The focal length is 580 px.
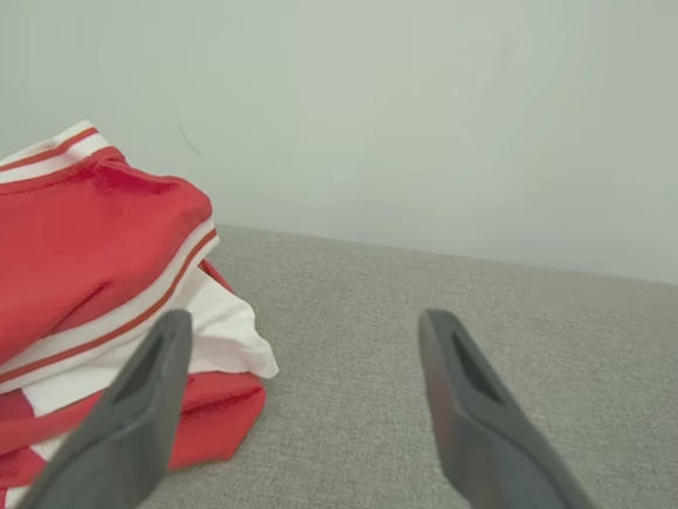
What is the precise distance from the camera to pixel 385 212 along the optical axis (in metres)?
0.615

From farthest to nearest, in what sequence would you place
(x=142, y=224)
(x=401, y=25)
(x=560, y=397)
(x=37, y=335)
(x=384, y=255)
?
1. (x=401, y=25)
2. (x=384, y=255)
3. (x=560, y=397)
4. (x=142, y=224)
5. (x=37, y=335)

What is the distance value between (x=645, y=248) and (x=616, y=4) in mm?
241

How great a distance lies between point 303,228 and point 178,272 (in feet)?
1.321

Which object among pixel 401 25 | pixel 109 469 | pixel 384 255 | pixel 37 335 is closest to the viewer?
pixel 109 469

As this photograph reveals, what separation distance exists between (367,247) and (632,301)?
0.184 meters

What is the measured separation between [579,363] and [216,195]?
423 millimetres

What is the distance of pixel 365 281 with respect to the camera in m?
0.383

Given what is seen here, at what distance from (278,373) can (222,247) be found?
6.17 inches

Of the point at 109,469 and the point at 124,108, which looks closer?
the point at 109,469

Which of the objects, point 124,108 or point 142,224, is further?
point 124,108

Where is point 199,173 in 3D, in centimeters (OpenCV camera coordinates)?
(-15.2, -8.7, 61.5)

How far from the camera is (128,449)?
7.5 centimetres

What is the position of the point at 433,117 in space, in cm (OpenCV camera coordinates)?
(8.9, -13.1, 56.2)

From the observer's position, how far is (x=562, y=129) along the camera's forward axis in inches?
21.83

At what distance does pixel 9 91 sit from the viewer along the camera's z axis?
1.937 ft

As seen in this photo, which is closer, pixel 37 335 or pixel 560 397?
pixel 37 335

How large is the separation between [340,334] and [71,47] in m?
0.440

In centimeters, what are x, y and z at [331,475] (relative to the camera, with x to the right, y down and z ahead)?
(-0.4, 9.4, 24.2)

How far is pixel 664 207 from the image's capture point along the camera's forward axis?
58.0cm

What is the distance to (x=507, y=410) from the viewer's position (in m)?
0.086

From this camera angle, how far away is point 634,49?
0.518 m

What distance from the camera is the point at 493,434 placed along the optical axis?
0.272 ft
